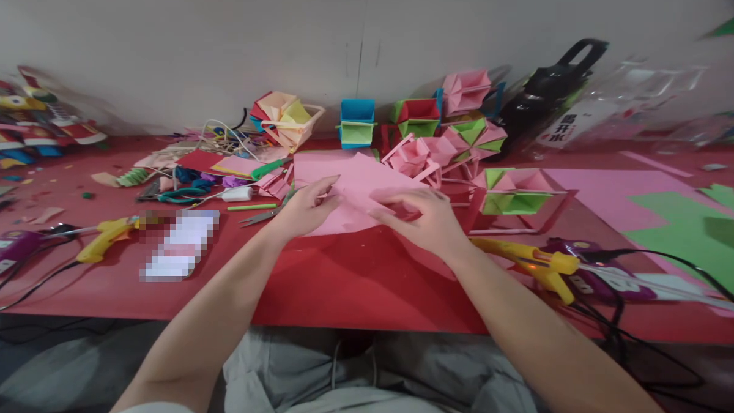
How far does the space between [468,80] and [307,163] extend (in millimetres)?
401

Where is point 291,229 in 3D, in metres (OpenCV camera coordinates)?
(-0.098, 0.040, 0.239)

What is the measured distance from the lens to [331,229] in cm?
29.7

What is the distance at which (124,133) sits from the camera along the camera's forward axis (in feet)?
1.48

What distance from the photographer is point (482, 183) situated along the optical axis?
0.40m

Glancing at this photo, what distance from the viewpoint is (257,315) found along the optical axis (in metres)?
0.24

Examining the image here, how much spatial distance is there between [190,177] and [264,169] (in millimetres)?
190

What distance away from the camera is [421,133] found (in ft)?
1.70

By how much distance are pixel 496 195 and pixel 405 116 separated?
0.947 ft

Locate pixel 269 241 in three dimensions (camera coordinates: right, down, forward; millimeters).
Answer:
(-123, 59, 226)

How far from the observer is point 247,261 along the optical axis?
21.5 centimetres

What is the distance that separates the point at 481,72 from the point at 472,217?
1.239 feet

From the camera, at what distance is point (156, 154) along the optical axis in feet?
1.45

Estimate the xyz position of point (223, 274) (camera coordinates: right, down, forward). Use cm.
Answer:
(-17.1, 10.8, 20.6)

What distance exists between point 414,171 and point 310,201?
27.3 cm

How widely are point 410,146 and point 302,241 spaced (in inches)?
13.16

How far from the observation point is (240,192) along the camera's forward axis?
0.37 meters

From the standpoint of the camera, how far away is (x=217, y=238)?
12.34 inches
